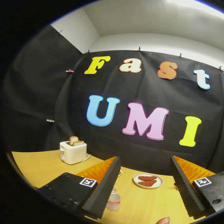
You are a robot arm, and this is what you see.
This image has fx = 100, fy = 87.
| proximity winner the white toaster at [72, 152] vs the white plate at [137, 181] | white plate |
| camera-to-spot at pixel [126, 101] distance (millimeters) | 866 |
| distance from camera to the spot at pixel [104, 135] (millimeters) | 874 |
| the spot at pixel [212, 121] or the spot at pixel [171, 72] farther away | spot at pixel [171, 72] |
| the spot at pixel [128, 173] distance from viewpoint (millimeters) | 575 |
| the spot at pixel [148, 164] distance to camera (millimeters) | 678 |
